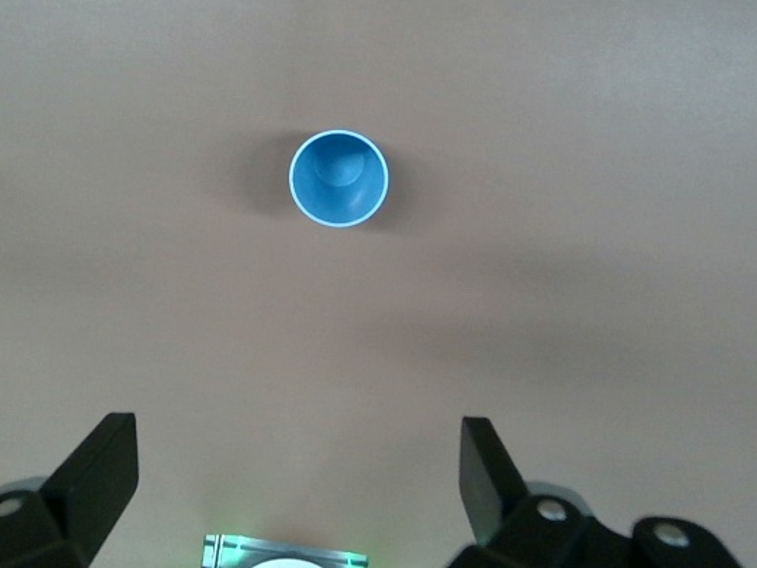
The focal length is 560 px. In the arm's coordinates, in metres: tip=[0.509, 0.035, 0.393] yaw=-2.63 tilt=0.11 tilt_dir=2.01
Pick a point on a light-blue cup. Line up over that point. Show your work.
Light-blue cup: pixel (338, 173)
Where the gripper would land: (326, 216)
Error right in the picture ≈ 0.011 m
Error up in the picture ≈ 0.025 m
Picture right, in the arm's axes = (cos(yaw), sin(yaw)) = (cos(-2.63), sin(-2.63)) = (-0.872, -0.490)
Picture up, in the arm's axes = (-sin(yaw), cos(yaw)) = (0.490, -0.872)
Move = error right × picture right + error up × picture up = 0.011 × (-0.872, -0.490) + 0.025 × (0.490, -0.872) = (0.003, -0.027) m
Goal = tip + move = (0.509, 0.035) + (0.003, -0.027) = (0.512, 0.008) m
Distance to move = √(0.003² + (-0.027)²) = 0.027 m
Already lined up (within 0.02 m)? 0.027 ≥ 0.02, so no
